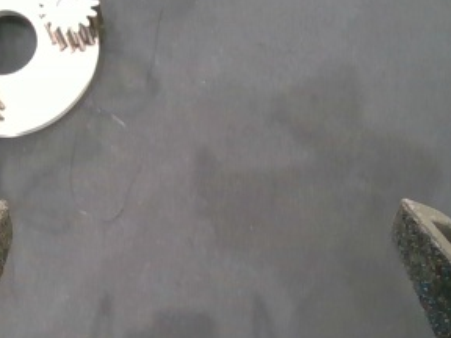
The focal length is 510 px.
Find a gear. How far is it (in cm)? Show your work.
Location: (71, 10)
Edge pixels: (46, 28), (100, 2)
Span in the image = √((100 - 46)² + (28 - 2)²) = 60 px
Real span ≈ 4.2 cm
Depth = focal length · real span / span in the image = 510 · 4.2 / 60 = 35.7 cm
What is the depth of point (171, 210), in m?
0.35
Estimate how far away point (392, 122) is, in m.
0.35
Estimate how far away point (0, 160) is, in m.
0.36
